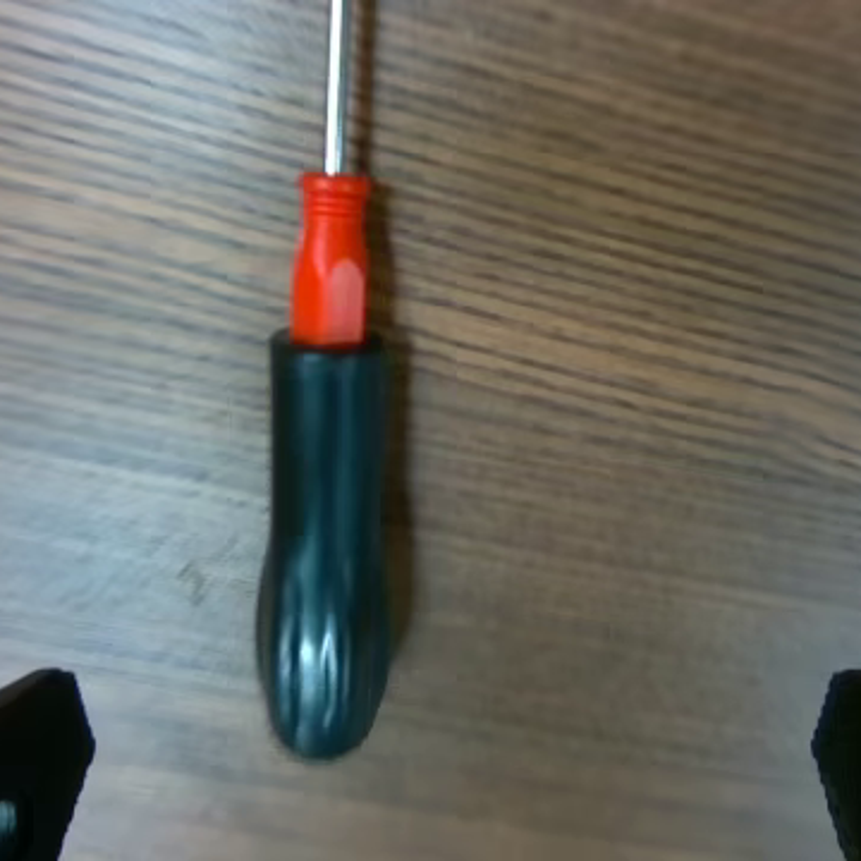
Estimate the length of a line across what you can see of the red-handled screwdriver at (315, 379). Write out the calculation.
Physical size ≈ 1.7 cm
Opposite edges: (273, 379), (386, 379)
Apparent size = 386 − 273 = 113 px
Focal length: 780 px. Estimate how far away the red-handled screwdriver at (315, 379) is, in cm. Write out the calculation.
Distance from the camera = focal length × physical size ÷ apparent size = 780 × 1.7 ÷ 113 = 11.7 cm
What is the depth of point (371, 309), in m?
0.126
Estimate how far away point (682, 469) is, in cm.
13.6
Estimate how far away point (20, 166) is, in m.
0.120
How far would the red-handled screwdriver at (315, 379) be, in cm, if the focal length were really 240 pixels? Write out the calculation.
Distance from the camera = focal length × physical size ÷ apparent size = 240 × 1.7 ÷ 113 = 3.6 cm
